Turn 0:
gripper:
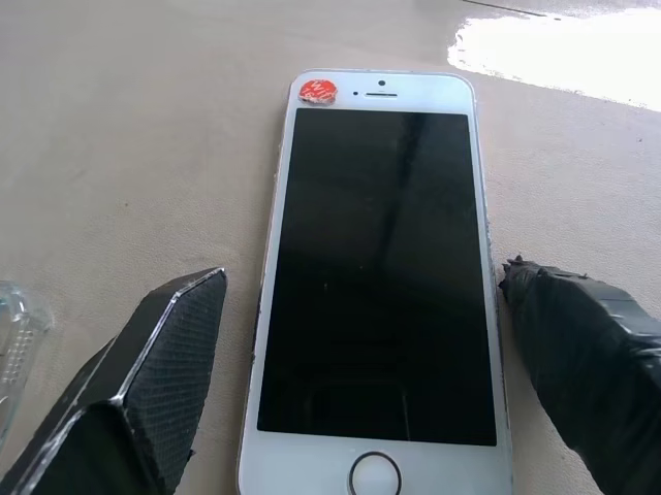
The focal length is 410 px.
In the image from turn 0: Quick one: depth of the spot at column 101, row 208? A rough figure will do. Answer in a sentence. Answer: It's 5 in away.
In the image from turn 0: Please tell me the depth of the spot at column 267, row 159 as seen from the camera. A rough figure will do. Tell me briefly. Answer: Somewhere near 5 in.
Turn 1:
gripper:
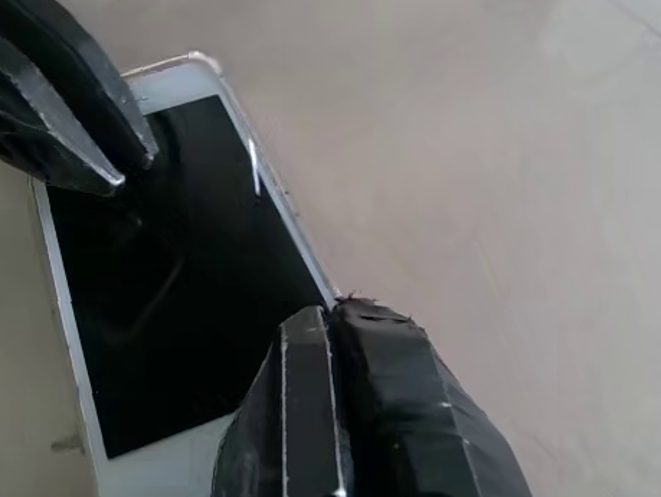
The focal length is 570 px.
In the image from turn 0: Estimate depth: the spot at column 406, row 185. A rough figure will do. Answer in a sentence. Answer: That's 4 in.
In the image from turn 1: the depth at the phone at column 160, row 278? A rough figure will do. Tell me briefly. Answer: Close to 5 in.
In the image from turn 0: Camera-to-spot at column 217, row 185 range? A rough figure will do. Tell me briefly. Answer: 5 in.
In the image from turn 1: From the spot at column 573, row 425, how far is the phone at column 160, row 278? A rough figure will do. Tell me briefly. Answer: Roughly 4 in.
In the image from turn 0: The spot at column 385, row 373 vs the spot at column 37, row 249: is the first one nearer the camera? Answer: yes
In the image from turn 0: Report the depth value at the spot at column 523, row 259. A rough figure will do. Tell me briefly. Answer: 4 in.
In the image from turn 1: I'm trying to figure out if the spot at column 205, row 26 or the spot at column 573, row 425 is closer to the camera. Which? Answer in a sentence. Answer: The nearer one is the spot at column 573, row 425.
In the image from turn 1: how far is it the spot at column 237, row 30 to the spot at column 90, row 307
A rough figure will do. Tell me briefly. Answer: Around 4 in.
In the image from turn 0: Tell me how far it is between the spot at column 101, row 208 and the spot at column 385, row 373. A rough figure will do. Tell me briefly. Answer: About 4 in apart.
